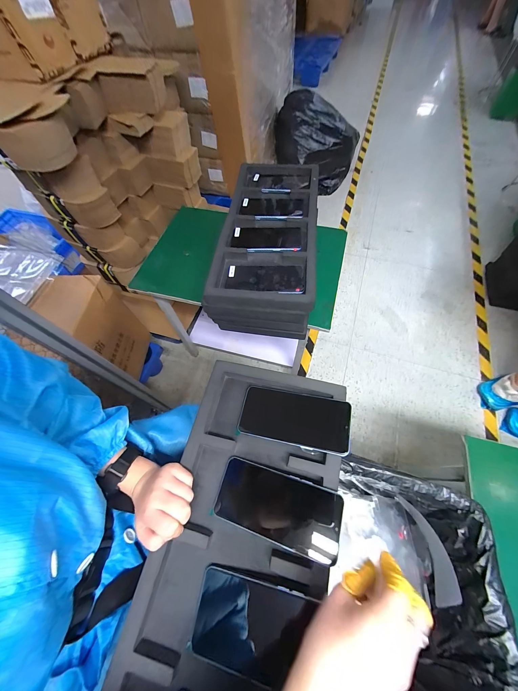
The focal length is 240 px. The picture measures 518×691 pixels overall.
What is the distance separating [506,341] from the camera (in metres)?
1.163

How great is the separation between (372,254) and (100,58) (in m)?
1.349

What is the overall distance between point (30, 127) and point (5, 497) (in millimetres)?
827

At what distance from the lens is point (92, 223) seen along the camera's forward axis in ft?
2.826

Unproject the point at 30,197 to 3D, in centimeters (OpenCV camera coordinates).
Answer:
(-116.6, -75.6, 124.5)

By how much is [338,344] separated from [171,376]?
2.601ft

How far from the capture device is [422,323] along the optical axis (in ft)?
3.867

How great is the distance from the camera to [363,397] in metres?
1.045

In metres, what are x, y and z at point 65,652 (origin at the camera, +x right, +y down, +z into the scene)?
(-0.228, 0.363, 0.288)

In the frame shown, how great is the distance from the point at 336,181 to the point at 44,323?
1836 mm

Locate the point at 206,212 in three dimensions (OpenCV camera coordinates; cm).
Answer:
(-18.4, -46.6, 85.3)

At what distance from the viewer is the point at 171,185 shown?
3.072 ft

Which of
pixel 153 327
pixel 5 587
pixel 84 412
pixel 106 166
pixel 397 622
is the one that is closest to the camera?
pixel 5 587

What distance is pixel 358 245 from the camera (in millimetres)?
1424

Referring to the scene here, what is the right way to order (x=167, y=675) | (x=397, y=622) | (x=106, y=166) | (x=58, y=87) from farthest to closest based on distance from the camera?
1. (x=106, y=166)
2. (x=58, y=87)
3. (x=167, y=675)
4. (x=397, y=622)

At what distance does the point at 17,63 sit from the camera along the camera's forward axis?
61.8cm

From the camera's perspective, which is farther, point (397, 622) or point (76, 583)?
point (76, 583)

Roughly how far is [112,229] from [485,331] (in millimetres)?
1674

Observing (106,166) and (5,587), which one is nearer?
(5,587)

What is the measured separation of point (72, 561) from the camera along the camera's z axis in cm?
26.3

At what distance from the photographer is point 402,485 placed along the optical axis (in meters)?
0.380

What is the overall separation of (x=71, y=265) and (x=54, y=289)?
0.664m

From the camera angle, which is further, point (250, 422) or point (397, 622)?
point (250, 422)
